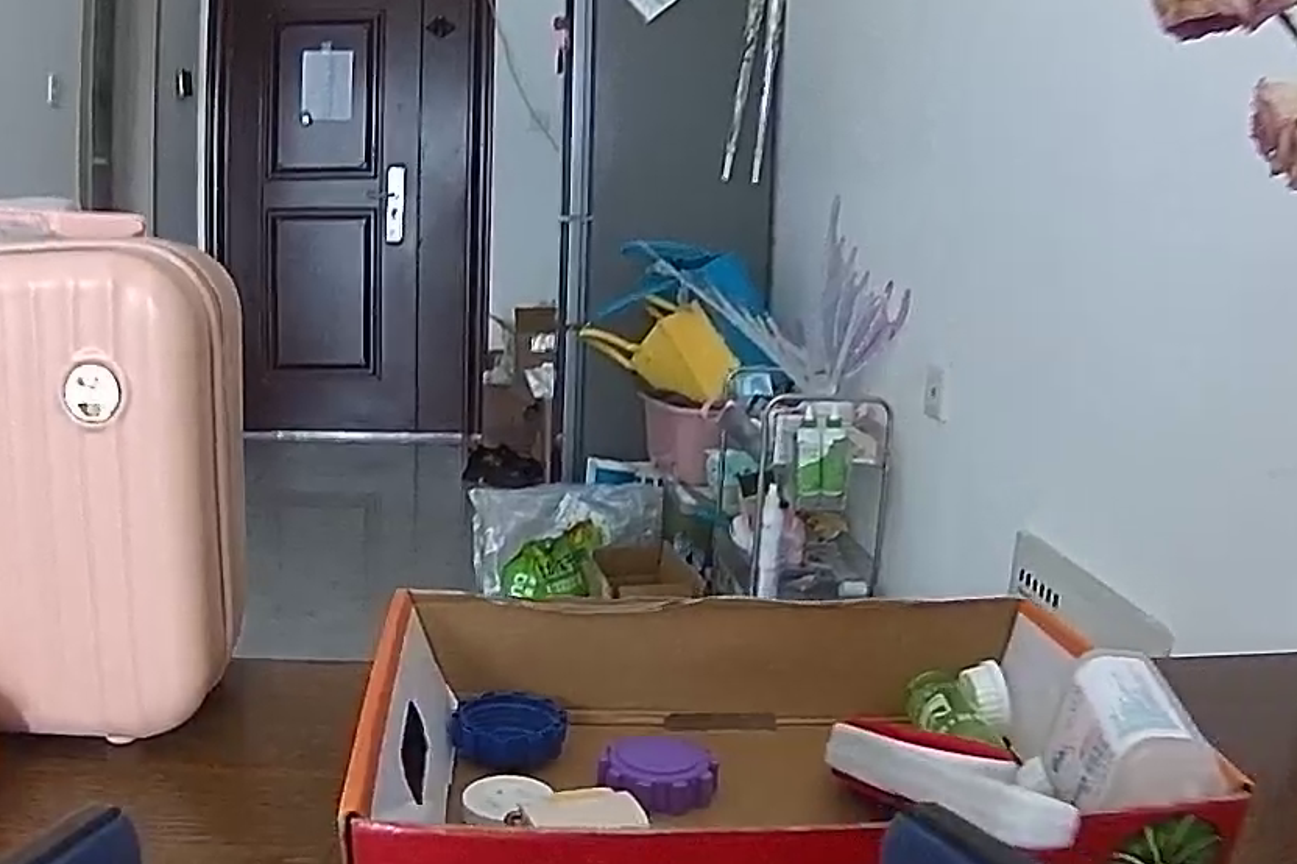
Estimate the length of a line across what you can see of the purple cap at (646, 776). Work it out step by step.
Real span ≈ 5.4 cm
Edges: (596, 776), (717, 776)
Span in the image = 717 - 596 = 121 px
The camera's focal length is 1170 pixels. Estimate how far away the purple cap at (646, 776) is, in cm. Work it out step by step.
Distance = focal length × real span / span in the image = 1170 × 5.4 / 121 = 52.2 cm
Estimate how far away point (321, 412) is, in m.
4.859
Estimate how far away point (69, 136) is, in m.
3.132
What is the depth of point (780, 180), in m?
2.920
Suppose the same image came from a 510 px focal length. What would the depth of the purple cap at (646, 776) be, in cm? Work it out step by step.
Distance = focal length × real span / span in the image = 510 × 5.4 / 121 = 22.8 cm
